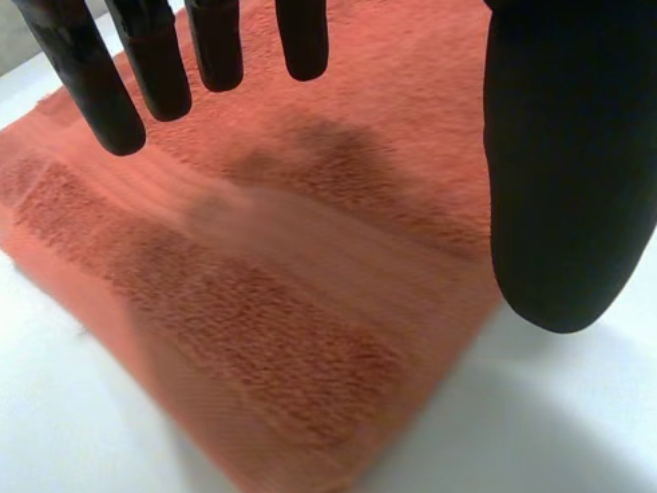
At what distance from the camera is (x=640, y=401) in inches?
4.76

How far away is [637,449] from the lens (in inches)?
4.51

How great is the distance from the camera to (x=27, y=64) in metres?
0.587

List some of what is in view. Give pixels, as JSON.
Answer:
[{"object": "towel", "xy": [278, 284]}]

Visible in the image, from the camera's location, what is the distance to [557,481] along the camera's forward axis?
11.4 centimetres

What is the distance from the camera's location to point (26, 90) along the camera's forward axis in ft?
1.650

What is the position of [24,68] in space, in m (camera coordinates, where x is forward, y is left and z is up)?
(0.581, 0.349, 0.204)

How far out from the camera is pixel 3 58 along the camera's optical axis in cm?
59.6

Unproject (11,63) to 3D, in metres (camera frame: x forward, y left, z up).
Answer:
(0.602, 0.378, 0.218)

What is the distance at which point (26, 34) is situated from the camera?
59.8cm

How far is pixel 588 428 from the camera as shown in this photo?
11.9 centimetres
